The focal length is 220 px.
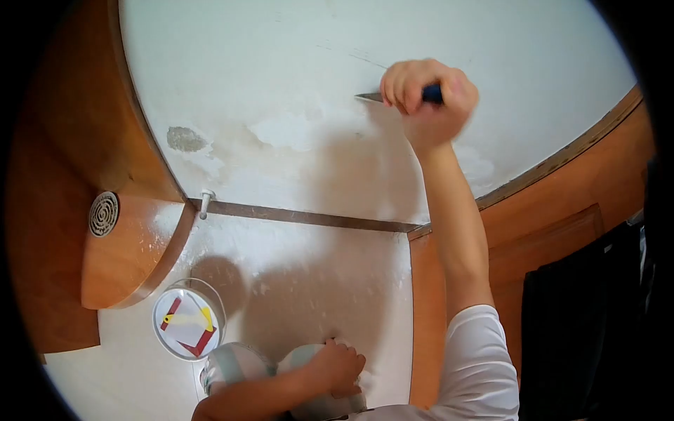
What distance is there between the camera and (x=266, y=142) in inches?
13.06

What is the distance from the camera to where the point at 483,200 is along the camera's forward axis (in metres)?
0.511

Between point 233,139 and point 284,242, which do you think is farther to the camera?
point 284,242

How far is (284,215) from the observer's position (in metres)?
0.649

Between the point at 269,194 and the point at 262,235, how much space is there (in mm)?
187

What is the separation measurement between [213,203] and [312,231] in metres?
0.332

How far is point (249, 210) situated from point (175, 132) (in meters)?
0.357

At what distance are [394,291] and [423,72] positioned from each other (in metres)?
0.753

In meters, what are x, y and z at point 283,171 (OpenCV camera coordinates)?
(-0.101, -0.077, 0.426)

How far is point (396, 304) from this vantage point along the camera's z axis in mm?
728

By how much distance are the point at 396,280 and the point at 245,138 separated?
69.6 cm

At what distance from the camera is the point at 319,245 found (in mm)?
705

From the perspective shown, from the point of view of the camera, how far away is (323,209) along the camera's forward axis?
62.2 centimetres

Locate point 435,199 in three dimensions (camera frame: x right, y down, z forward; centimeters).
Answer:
(11.1, -1.2, 21.5)

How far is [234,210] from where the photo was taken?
61.2cm

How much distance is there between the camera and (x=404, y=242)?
2.692ft

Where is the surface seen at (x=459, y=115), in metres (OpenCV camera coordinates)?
(0.080, -0.060, 0.110)

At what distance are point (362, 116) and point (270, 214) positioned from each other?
1.486 ft

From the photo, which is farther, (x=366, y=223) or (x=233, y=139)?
(x=366, y=223)

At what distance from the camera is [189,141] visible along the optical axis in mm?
301
